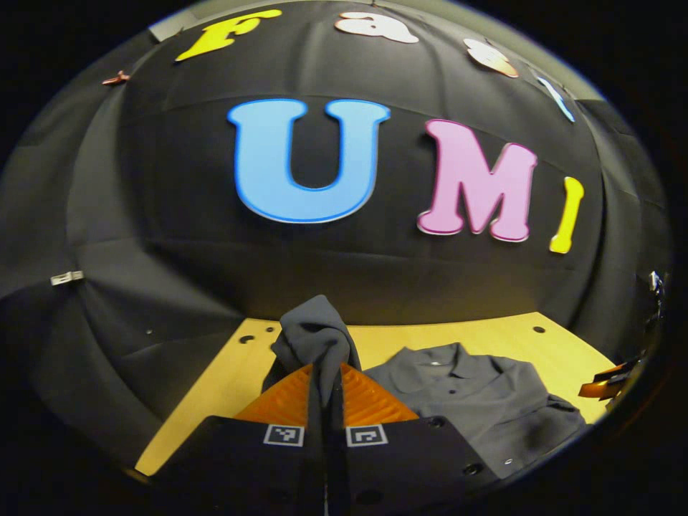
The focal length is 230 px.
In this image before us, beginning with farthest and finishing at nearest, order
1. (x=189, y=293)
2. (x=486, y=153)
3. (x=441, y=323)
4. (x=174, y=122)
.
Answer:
(x=441, y=323), (x=189, y=293), (x=486, y=153), (x=174, y=122)

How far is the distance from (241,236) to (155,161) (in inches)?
12.34

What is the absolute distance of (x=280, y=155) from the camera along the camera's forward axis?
399 mm

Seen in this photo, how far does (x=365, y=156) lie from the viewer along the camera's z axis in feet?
1.379

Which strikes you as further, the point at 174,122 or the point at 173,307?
the point at 173,307

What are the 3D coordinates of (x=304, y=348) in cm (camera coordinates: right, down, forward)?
(-2.6, 7.1, 14.5)

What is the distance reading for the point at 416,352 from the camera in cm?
48.5

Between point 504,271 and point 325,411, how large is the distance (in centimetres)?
67.7

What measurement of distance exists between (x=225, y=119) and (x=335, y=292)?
0.528 meters

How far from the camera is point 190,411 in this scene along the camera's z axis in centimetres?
24.3

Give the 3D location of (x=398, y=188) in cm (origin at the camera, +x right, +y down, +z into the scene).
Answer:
(11.7, -16.6, 45.3)

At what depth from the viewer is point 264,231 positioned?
1.505ft

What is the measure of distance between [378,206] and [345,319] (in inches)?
13.73

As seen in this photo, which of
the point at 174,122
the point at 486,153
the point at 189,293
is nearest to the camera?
the point at 174,122

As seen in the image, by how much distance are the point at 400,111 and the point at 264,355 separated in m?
0.688

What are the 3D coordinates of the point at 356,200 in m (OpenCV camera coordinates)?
(0.026, -0.132, 0.450)

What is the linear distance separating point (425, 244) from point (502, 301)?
394 millimetres

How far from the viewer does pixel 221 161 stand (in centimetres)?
38.7

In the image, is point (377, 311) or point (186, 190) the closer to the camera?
point (186, 190)

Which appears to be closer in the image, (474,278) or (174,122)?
(174,122)

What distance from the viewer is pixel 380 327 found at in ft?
2.021

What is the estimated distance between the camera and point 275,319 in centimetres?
61.4

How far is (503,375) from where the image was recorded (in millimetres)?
361
